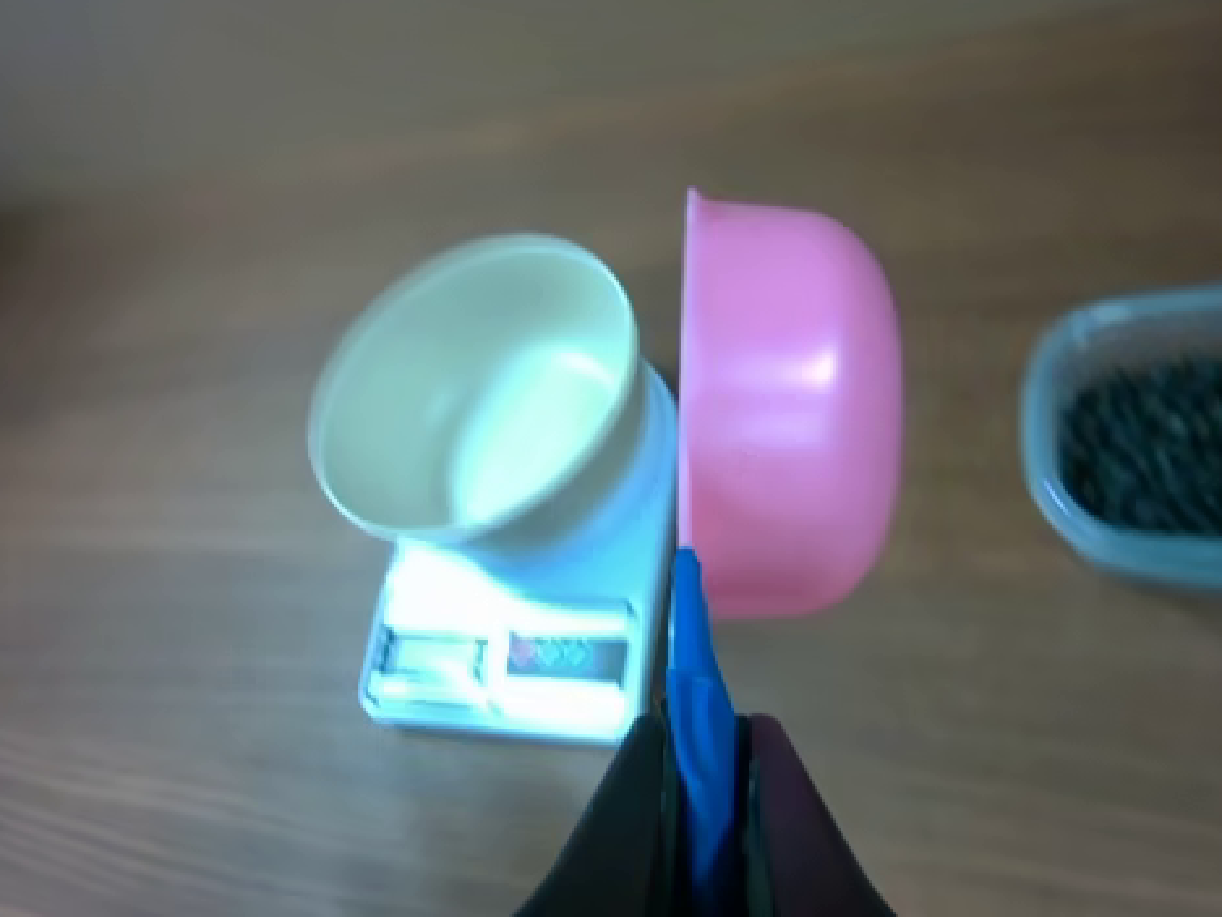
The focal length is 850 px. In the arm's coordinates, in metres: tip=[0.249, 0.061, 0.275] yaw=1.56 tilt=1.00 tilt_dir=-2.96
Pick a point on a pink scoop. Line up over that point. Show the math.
Pink scoop: at (789, 398)
Spot straight below the gripper: (910, 901)
Error right in the image: about 0.013 m, ignoring height (the point only appears left of the landing spot because of the viewpoint)
Error up in the image: about 0.044 m
Image right, in the arm's axes = (cos(yaw), sin(yaw)) = (cos(1.56), sin(1.56)) = (0.011, 1.000)
Image up, in the arm's axes = (-sin(yaw), cos(yaw)) = (-1.000, 0.011)
Move = error right * image right + error up * image up = 0.013 * (0.011, 1.000) + 0.044 * (-1.000, 0.011) = (-0.044, 0.013) m
Target = tip + move = (0.249, 0.061) + (-0.044, 0.013) = (0.205, 0.074) m
Length of the move = sqrt((-0.044)^2 + 0.013^2) = 0.046 m
Lined up before moving (within 0.02 m)? 0.046 >= 0.02, so no
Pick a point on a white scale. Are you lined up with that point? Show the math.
White scale: at (513, 633)
Spot straight below the gripper: (910, 901)
Error right in the image: about -0.177 m
Error up in the image: about 0.116 m
Image right, in the arm's axes = (cos(yaw), sin(yaw)) = (cos(1.56), sin(1.56)) = (0.011, 1.000)
Image up, in the arm's axes = (-sin(yaw), cos(yaw)) = (-1.000, 0.011)
Move = error right * image right + error up * image up = -0.177 * (0.011, 1.000) + 0.116 * (-1.000, 0.011) = (-0.118, -0.176) m
Target = tip + move = (0.249, 0.061) + (-0.118, -0.176) = (0.131, -0.115) m
Length of the move = sqrt((-0.118)^2 + (-0.176)^2) = 0.212 m
Lined up (within 0.02 m)? 0.212 >= 0.02, so no
